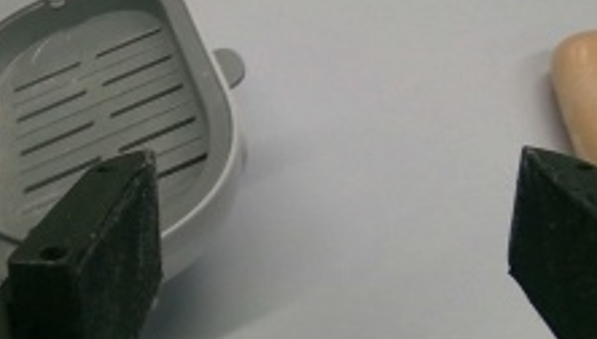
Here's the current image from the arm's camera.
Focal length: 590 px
- Work out how far point <294, 332> is from the camera's viewpoint. (Unit: cm) Tell me briefly.
- In this image, the depth of point <294, 332> is roughly 18.1 centimeters.
- Find the distance between point <420, 84> and the camera. (Unit: cm) Tell me briefly.
- From the lens, point <420, 84> is about 26.2 centimeters away.
- I want to know how far point <482, 308> is from the camera. (Unit: cm) Tell me briefly.
- Point <482, 308> appears at a camera distance of 19.0 centimeters.
